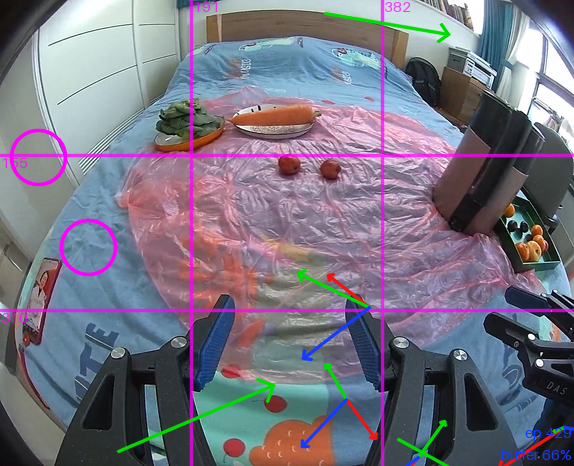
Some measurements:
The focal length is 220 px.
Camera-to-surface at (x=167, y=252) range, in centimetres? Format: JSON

{"answer_cm": 22.9}

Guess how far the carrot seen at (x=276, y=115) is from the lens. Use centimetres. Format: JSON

{"answer_cm": 41.9}

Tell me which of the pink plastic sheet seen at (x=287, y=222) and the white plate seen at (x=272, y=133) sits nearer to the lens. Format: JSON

{"answer": "pink plastic sheet"}

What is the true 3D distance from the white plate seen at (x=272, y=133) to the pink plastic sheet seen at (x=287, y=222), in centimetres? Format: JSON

{"answer_cm": 24.4}

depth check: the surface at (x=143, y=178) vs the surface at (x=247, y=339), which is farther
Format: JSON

{"answer": "surface at (x=143, y=178)"}

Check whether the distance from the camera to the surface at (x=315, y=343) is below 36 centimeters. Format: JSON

{"answer": true}

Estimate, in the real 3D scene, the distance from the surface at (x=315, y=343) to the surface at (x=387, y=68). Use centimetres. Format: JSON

{"answer_cm": 151.9}

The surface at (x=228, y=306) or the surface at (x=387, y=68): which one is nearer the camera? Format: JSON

{"answer": "surface at (x=228, y=306)"}

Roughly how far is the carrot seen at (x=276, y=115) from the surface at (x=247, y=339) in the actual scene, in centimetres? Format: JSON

{"answer_cm": 43.1}

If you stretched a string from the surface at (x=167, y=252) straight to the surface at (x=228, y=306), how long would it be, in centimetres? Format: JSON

{"answer_cm": 16.4}

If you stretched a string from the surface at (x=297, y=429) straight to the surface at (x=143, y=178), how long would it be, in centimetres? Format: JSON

{"answer_cm": 41.6}

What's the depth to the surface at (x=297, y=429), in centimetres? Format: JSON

{"answer_cm": 14.1}

